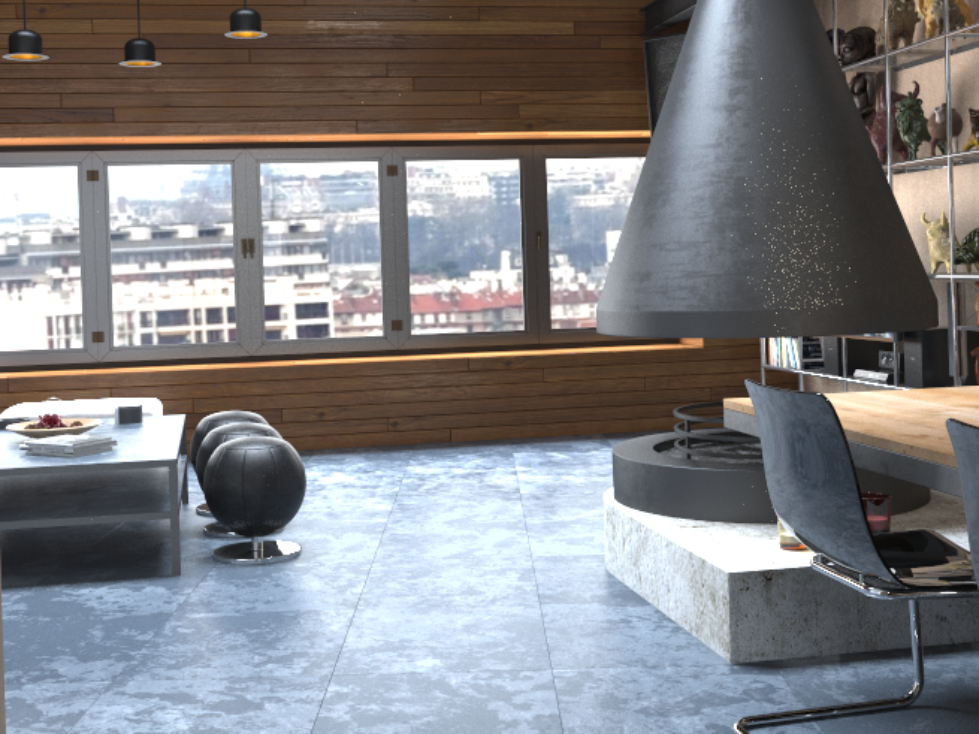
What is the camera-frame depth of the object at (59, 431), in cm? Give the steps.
Opposite edges: (5, 430), (99, 426)
Real size parallel to the image plane ≈ 40.1 cm
Size in the image = √((99 − 5)² + (430 − 426)²) = 94 px
Focal length ≈ 1330 px
Depth = focal length × real size ÷ size in the image = 1330 × 40.1 ÷ 94 = 567.4 cm
